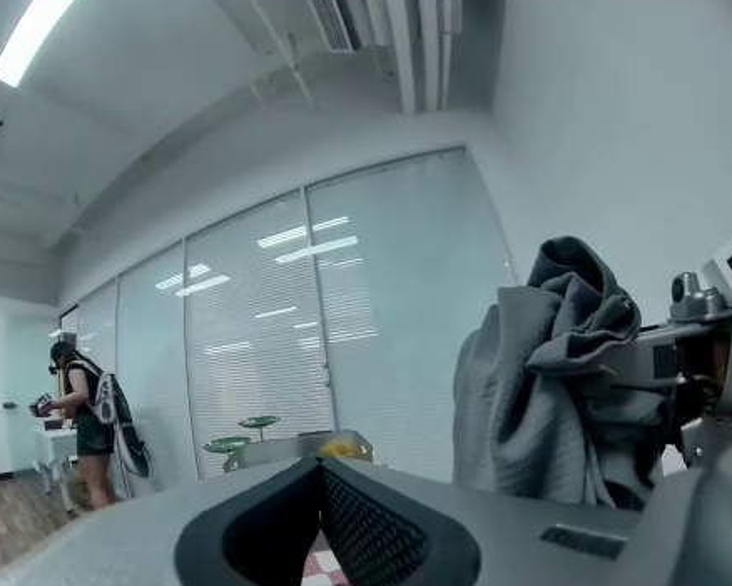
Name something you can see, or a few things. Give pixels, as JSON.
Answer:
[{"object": "grey garment", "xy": [559, 388]}]

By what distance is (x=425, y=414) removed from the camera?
1201 mm

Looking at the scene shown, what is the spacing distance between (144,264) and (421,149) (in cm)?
249.5

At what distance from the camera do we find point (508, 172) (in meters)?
1.48

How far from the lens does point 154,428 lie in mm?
1394

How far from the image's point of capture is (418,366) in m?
1.27

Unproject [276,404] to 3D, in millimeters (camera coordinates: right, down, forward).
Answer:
(-515, 658, 1315)

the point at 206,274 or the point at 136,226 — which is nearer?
the point at 206,274

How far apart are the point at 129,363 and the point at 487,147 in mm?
3289

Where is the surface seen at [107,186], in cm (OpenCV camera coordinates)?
(-269.0, -133.3, 182.1)

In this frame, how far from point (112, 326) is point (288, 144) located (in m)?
2.41

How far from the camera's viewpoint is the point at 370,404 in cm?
125.0

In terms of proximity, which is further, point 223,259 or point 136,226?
point 136,226

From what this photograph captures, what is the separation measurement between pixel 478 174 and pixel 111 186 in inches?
141.25

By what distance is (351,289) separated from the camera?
143.1 cm

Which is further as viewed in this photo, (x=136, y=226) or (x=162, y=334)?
(x=136, y=226)

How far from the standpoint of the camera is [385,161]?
1600mm

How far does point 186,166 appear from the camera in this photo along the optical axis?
6.513 ft
